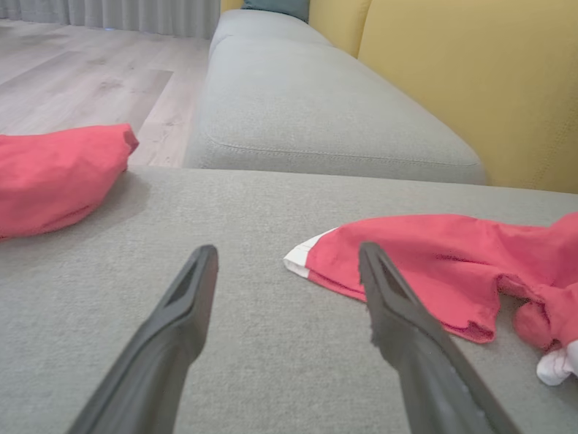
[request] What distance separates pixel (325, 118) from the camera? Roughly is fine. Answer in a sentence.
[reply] Pixel (325, 118) lies at roughly 26 inches from the camera.
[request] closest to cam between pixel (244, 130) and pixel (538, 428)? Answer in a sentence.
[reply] Between pixel (244, 130) and pixel (538, 428), the one closer to the camera is pixel (538, 428).
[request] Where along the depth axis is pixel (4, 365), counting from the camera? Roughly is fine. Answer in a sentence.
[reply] The camera sees pixel (4, 365) at a depth of 7 inches.
